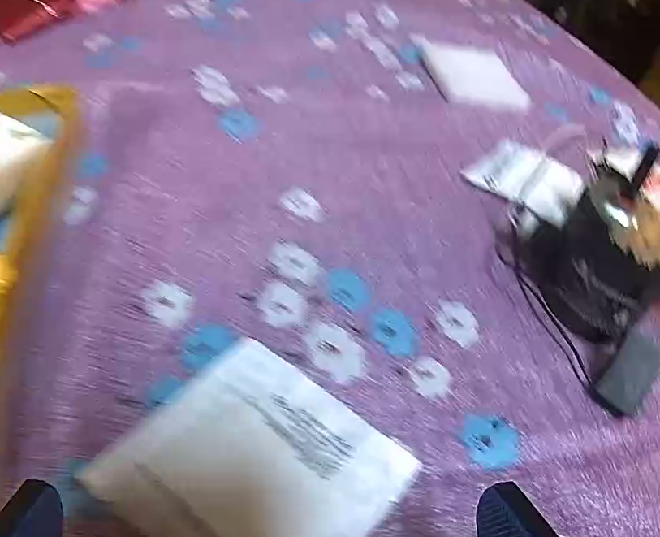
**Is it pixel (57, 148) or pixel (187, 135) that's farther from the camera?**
Pixel (187, 135).

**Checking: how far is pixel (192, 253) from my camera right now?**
About 8.2 inches.

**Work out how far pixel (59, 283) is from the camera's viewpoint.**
About 7.2 inches.

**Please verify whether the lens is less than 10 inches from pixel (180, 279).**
Yes.

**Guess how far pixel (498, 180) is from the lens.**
About 11.0 inches.

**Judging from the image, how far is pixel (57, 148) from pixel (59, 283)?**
About 2.4 inches.

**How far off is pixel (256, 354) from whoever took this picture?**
About 6.9 inches.

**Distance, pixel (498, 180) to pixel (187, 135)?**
About 7.0 inches.

